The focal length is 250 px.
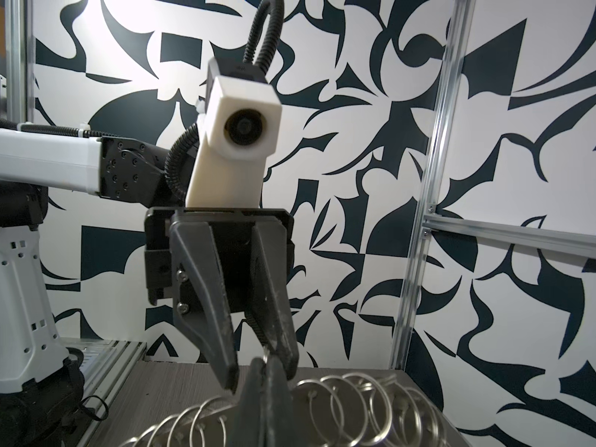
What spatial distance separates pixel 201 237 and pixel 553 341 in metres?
0.607

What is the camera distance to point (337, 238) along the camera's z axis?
0.722 meters

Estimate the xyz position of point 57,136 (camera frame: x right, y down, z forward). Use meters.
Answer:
(-0.270, -0.092, 0.248)

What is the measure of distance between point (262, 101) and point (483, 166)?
26.01 inches

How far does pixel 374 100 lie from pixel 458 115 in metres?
0.211

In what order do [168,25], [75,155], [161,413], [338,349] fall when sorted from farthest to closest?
[338,349], [168,25], [161,413], [75,155]

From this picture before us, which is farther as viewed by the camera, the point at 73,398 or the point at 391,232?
the point at 391,232

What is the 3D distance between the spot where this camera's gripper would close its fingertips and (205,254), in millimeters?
65

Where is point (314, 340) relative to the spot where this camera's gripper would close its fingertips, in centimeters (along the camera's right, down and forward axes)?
(5.6, 27.1, 65.1)

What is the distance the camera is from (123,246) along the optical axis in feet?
1.947

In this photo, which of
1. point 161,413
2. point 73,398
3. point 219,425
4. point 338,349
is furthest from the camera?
point 338,349

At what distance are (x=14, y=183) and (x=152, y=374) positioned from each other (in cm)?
45.7

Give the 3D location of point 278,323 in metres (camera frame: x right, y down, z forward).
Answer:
(-0.010, 0.045, 0.119)

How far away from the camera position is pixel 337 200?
709 mm

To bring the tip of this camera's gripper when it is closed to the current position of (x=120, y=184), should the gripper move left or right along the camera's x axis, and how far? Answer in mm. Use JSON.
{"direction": "left", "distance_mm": 171}

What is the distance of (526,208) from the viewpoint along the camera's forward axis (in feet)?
1.750

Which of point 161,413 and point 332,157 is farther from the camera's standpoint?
point 332,157

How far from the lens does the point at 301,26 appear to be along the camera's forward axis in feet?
2.079

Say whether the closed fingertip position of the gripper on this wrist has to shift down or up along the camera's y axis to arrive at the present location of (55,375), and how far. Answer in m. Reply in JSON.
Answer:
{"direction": "down", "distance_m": 0.157}

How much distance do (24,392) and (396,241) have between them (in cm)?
81.4

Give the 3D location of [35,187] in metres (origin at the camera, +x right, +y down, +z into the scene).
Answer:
(-0.373, -0.048, 0.309)

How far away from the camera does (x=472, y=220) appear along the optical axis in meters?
0.602

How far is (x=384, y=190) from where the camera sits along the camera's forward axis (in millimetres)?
737

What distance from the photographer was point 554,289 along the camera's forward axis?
481mm

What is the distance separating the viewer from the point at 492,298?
1.887 feet

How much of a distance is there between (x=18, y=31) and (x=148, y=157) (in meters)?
0.620

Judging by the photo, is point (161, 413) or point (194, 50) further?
point (194, 50)
